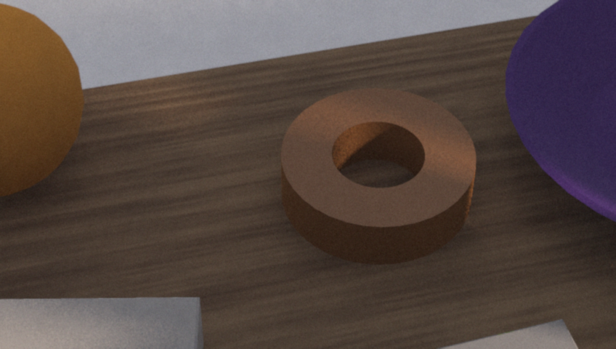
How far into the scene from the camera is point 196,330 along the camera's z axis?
0.394 m

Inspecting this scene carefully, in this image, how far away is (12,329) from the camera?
0.393 meters

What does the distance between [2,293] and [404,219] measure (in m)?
0.134

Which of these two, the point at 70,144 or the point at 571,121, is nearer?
the point at 70,144

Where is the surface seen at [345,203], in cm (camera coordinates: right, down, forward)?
(1.2, 0.9, 43.6)

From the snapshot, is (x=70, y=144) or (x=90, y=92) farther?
(x=90, y=92)

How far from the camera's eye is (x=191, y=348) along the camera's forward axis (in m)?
0.389

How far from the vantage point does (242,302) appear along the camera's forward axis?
0.431 meters

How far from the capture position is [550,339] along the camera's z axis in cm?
32.7

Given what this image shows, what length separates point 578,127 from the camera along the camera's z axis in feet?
1.575

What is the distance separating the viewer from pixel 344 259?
444 millimetres

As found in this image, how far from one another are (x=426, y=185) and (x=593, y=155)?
70 mm

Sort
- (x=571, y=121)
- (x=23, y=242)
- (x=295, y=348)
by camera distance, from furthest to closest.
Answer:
(x=571, y=121), (x=23, y=242), (x=295, y=348)

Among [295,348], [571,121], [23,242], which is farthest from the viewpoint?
[571,121]

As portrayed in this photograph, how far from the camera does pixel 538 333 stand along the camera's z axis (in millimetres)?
329

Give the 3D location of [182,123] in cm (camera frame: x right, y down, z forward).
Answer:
(-4.6, -1.9, 48.9)

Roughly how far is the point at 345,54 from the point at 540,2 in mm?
1225

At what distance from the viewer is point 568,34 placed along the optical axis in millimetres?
500

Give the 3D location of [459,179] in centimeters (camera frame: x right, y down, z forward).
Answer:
(5.1, 0.2, 44.4)

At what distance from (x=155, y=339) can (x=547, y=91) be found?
0.588ft

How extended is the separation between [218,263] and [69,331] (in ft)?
0.219

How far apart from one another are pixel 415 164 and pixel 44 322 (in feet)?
0.476
